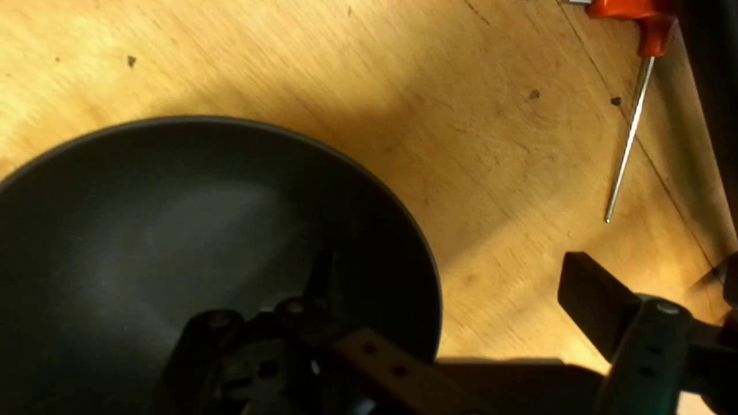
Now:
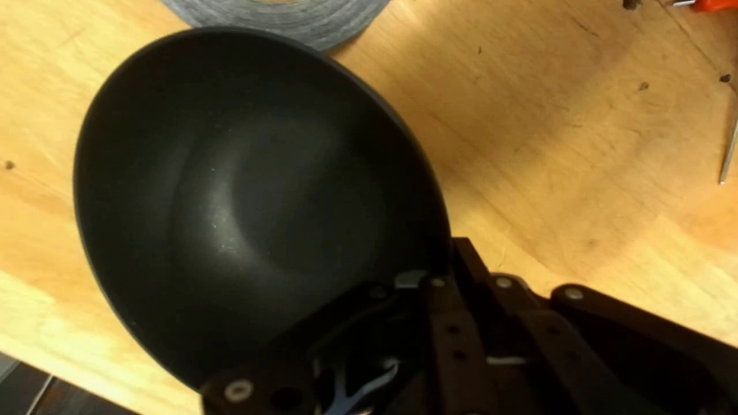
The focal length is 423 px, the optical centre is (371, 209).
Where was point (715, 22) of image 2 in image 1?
[609, 33]
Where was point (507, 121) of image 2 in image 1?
[379, 110]
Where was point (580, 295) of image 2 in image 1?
on the gripper
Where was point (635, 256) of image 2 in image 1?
[517, 299]
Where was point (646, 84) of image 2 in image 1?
[536, 92]
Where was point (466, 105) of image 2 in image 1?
[328, 80]
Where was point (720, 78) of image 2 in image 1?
[611, 100]
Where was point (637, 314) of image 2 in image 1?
on the gripper
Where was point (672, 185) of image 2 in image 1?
[559, 218]
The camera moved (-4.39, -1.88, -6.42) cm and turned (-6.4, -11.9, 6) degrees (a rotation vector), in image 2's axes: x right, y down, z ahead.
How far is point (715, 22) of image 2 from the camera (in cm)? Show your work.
Match in image 1: (609, 33)
Lens distortion: small
Without the rotation = (609, 33) rotated by (6.4, 11.9, -6) degrees = (735, -95)
Shift in y = -95 − 22 = -117 px
Pixels from centre = -95 − 209 = -304 px
Depth = (focal length × move down − pixels from centre × move ahead) / shift = (423 × (-1.88) − (-304) × (-6.42)) / (-117) = (-795.24 − 1951.68) / (-117) = -2746.92 / (-117) = 23.5 cm
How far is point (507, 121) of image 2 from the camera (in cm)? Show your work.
Match in image 1: (379, 110)
Lens distortion: small
Without the rotation = (379, 110) rotated by (6.4, 11.9, -6) degrees = (457, 50)
Shift in y = 50 − 121 = -71 px
Pixels from centre = 50 − 209 = -159 px
Depth = (focal length × move down − pixels from centre × move ahead) / shift = (423 × (-1.88) − (-159) × (-6.42)) / (-71) = (-795.24 − 1020.78) / (-71) = -1816.02 / (-71) = 25.6 cm
